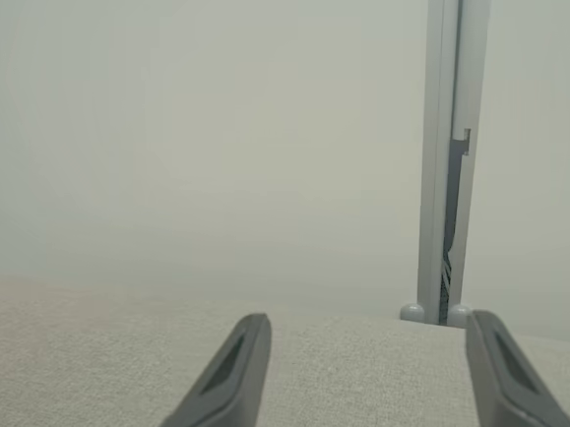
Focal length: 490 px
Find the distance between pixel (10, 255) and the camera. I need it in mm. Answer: Close to 1025 millimeters.
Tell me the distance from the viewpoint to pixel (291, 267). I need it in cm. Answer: 79.0 centimeters, roughly.
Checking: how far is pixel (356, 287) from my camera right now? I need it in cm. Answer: 75.5 centimeters or so.
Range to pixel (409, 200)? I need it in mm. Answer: Maybe 687 millimeters.
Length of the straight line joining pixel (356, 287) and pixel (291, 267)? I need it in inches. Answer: I'd say 4.4 inches.
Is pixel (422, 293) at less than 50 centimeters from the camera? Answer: no
